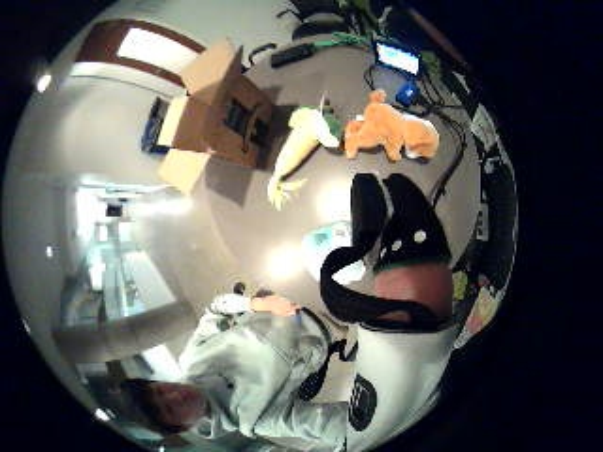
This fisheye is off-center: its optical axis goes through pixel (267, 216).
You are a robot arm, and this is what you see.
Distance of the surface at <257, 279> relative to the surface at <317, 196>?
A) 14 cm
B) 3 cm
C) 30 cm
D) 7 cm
C) 30 cm
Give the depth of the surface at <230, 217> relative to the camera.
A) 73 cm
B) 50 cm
B) 50 cm
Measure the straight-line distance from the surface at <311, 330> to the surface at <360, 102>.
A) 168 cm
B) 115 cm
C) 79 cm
C) 79 cm
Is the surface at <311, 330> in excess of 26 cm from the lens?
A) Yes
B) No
A) Yes
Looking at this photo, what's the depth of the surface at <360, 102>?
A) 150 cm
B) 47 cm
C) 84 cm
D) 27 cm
D) 27 cm
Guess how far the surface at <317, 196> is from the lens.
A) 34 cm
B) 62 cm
A) 34 cm
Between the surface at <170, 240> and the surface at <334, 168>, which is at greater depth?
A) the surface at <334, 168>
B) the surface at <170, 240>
B) the surface at <170, 240>
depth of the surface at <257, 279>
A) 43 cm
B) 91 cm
A) 43 cm
